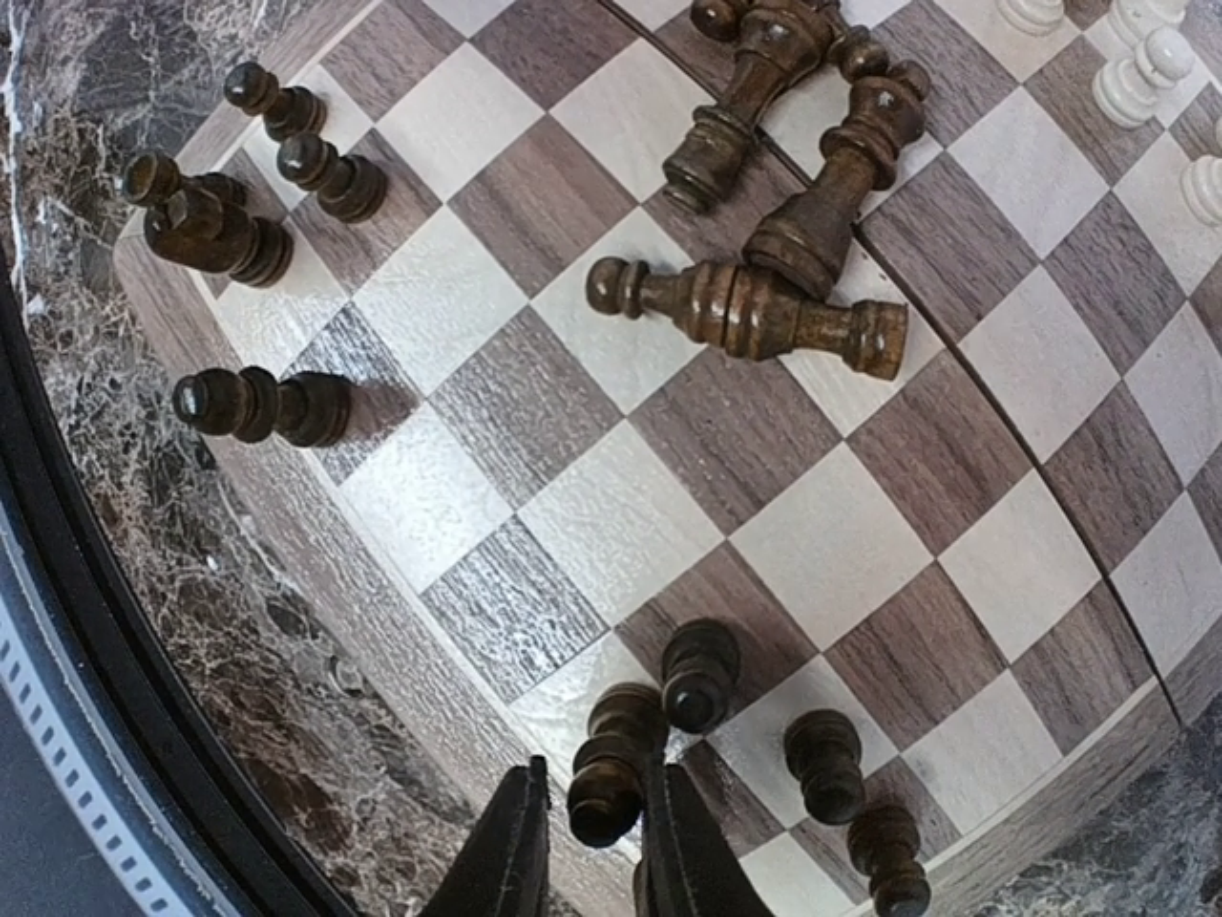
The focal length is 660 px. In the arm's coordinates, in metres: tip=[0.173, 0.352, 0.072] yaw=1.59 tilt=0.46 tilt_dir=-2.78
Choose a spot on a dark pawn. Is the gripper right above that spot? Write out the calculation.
Dark pawn: at (821, 740)
Going straight down, the gripper lands at: (595, 792)
Error right in the image ≈ 0.039 m
Error up in the image ≈ -0.002 m
Image right, in the arm's axes = (cos(yaw), sin(yaw)) = (cos(1.59), sin(1.59)) = (-0.019, 1.000)
Image up, in the arm's axes = (-sin(yaw), cos(yaw)) = (-1.000, -0.019)
Move = error right × image right + error up × image up = 0.039 × (-0.019, 1.000) + (-0.002) × (-1.000, -0.019) = (0.001, 0.039) m
New position = tip + move = (0.173, 0.352) + (0.001, 0.039) = (0.174, 0.391) m
Distance to move = √(0.001² + 0.039²) = 0.039 m
Lined up (within 0.02 m)? 0.039 ≥ 0.02, so no
